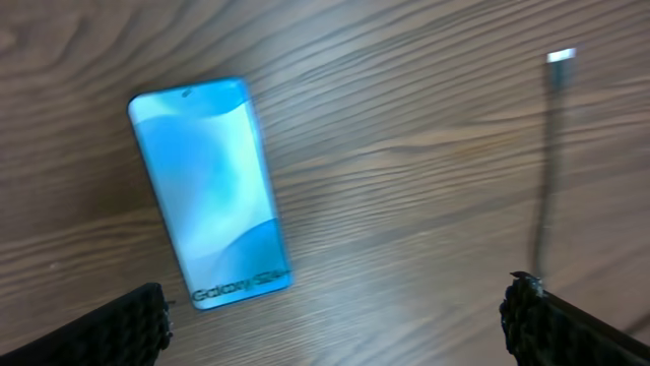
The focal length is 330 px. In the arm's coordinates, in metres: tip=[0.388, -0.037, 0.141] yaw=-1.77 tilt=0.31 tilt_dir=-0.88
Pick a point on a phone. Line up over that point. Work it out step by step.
Phone: pixel (211, 193)
Going straight down, the gripper lands at: (282, 184)
Gap right in the image ≈ -0.050 m
Gap up in the image ≈ -0.002 m
Image right, in the arm's axes = (cos(yaw), sin(yaw)) = (cos(-1.77), sin(-1.77)) = (-0.198, -0.980)
Image up, in the arm's axes = (-sin(yaw), cos(yaw)) = (0.980, -0.198)
Move = gap right × image right + gap up × image up = -0.050 × (-0.198, -0.980) + (-0.002) × (0.980, -0.198) = (0.008, 0.049) m
New position = tip + move = (0.388, -0.037) + (0.008, 0.049) = (0.396, 0.012) m
Distance to move = √(0.008² + 0.049²) = 0.050 m
Already lined up (within 0.02 m)? 0.050 ≥ 0.02, so no
